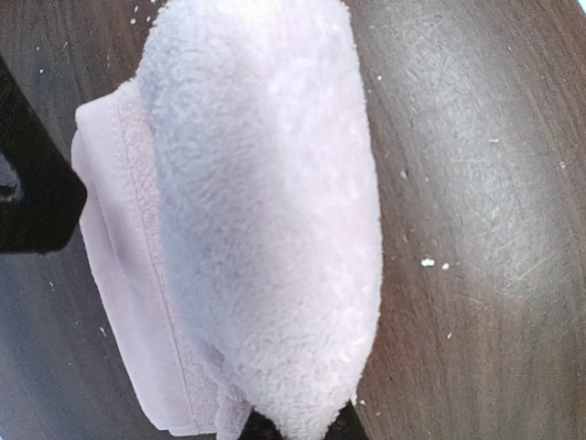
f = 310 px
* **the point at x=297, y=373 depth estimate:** 61 mm
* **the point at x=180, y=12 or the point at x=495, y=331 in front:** the point at x=180, y=12
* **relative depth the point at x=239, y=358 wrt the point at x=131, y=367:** -53 mm
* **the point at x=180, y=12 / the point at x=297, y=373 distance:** 83 mm
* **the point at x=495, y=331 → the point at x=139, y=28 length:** 207 mm
